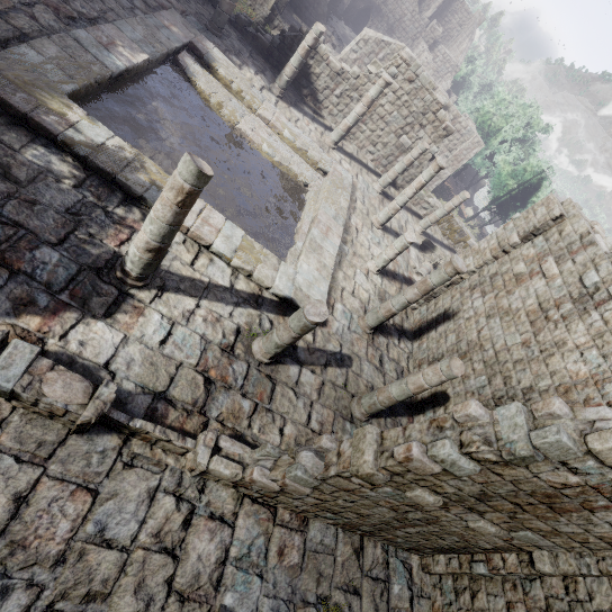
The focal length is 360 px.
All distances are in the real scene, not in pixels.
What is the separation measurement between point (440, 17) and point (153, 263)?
59.2 m

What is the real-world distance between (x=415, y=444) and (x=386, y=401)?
15.3 feet

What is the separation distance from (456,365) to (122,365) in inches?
285

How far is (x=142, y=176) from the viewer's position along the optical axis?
9.28 meters

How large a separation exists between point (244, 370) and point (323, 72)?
17.3 m

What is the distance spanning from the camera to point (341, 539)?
308 inches

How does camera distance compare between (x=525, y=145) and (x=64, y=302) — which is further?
(x=525, y=145)

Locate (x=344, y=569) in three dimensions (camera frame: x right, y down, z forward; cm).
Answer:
(86, 579, 750)

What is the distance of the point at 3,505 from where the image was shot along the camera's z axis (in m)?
5.00

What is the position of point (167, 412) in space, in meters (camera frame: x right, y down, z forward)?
(-2.67, 2.08, 6.99)

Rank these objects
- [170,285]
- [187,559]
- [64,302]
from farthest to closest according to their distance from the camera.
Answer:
[170,285] > [64,302] > [187,559]

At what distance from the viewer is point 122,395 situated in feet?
21.8

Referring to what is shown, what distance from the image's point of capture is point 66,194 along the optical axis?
26.6ft

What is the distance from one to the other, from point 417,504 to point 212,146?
484 inches

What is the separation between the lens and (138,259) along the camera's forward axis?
7.32 m

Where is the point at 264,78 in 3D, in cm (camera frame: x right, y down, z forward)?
(-190, -1082, 1805)

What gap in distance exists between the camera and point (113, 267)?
7.82 meters

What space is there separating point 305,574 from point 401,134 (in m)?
20.9

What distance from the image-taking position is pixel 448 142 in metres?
31.5

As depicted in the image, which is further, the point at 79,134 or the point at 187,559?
the point at 79,134

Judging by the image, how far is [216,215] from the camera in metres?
10.2

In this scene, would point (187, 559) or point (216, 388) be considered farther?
point (216, 388)

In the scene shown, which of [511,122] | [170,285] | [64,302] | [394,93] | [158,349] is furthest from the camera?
[511,122]
